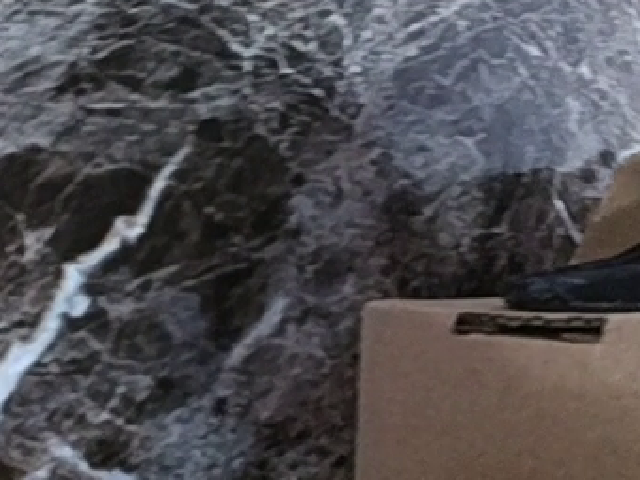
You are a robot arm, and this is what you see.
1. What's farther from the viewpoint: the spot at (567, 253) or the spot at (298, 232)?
the spot at (567, 253)
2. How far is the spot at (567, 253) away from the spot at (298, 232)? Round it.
about 3 inches
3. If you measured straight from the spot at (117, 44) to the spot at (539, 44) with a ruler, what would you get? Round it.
about 4 inches
